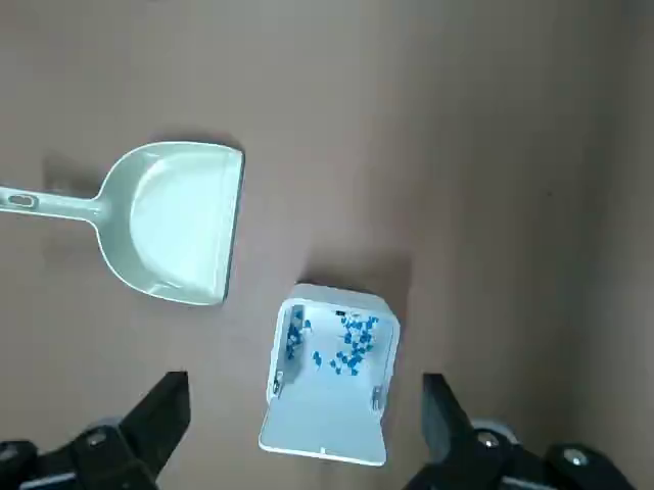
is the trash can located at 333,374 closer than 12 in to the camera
no

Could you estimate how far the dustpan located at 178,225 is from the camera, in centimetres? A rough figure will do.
around 59 cm

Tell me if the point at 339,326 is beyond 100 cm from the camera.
no

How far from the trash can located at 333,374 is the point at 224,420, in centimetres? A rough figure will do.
around 19 cm

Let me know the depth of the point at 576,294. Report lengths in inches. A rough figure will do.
around 23 in

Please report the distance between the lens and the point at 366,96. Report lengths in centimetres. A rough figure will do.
around 56 cm

